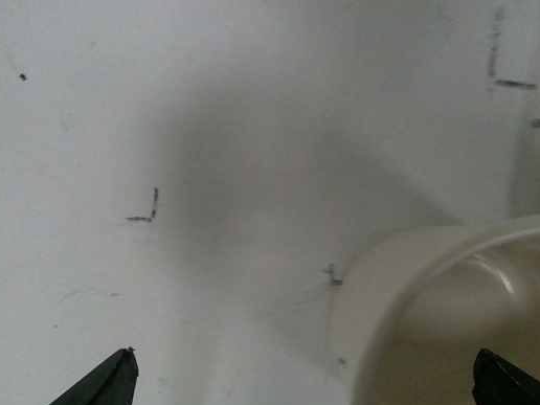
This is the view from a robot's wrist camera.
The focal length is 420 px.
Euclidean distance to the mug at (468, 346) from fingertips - 112 millimetres
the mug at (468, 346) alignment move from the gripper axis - 81 millimetres right and 52 millimetres down
